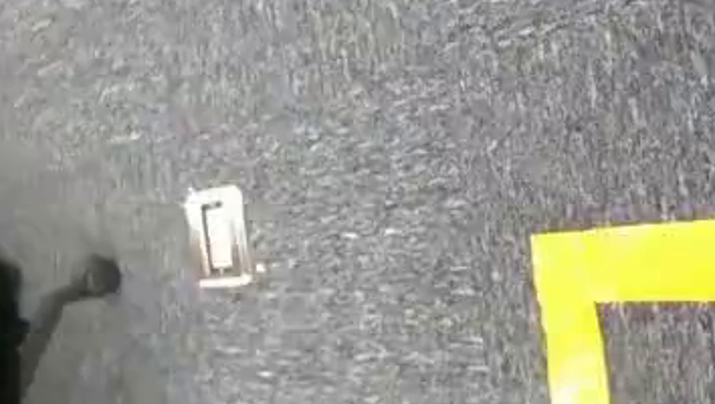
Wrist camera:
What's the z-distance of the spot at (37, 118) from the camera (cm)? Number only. 131.2
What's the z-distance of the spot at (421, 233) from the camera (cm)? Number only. 79.3
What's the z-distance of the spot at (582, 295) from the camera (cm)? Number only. 67.1
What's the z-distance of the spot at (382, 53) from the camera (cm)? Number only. 79.8
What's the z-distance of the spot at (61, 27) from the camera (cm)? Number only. 123.4
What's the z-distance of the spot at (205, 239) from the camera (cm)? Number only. 104.8
